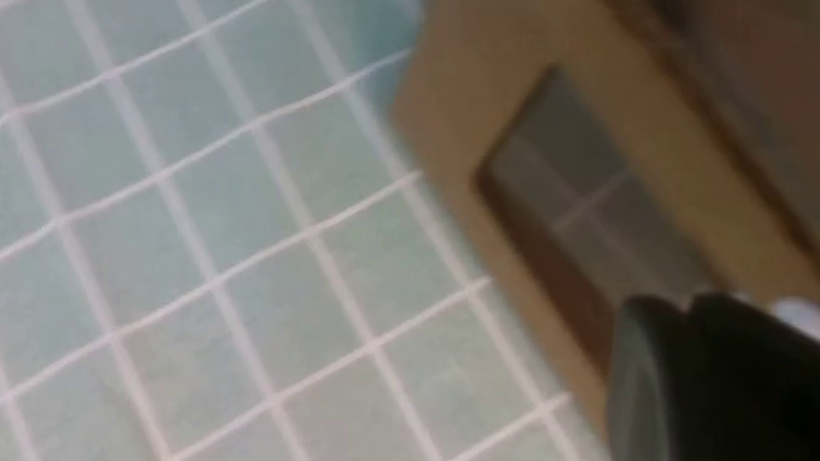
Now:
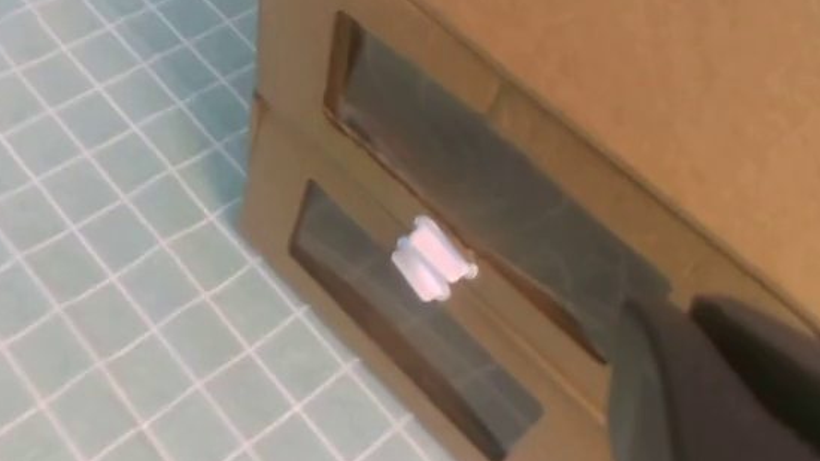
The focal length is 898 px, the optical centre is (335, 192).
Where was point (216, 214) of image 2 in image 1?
[351, 80]
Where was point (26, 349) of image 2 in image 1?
[0, 281]
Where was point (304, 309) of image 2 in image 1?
[481, 285]
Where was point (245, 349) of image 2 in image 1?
[368, 341]
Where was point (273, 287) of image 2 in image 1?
[431, 231]
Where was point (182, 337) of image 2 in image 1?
[262, 300]
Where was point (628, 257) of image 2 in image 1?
out of view
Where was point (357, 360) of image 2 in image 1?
[564, 394]
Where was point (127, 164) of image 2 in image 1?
out of view
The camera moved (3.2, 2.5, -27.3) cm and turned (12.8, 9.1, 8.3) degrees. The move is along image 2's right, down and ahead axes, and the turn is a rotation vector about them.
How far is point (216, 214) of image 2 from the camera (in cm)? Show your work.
Same point in image 1: (351, 80)
Lens distortion: small
Corrected for the turn = (351, 80) rotated by (-12.8, -9.1, -8.3) degrees = (206, 290)
Disparity in y = 290 − 214 = 76 px
Pixels from centre = 290 − 192 = 98 px
Depth = (focal length × move down − pixels from centre × move ahead) ÷ disparity = (898 × 2.5 − 98 × (-27.3)) ÷ 76 = (2245 − (-2675.4)) ÷ 76 = 4920.4 ÷ 76 = 64.7 cm
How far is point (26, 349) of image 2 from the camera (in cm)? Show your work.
Same point in image 1: (0, 281)
Lens distortion: small
Corrected for the turn = (0, 281) rotated by (-12.8, -9.1, -8.3) degrees = (-165, 574)
Disparity in y = 574 − 349 = 225 px
Pixels from centre = 574 − 192 = 382 px
Depth = (focal length × move down − pixels from centre × move ahead) ÷ disparity = (898 × 2.5 − 382 × (-27.3)) ÷ 225 = (2245 − (-10428.6)) ÷ 225 = 12673.6 ÷ 225 = 56.3 cm
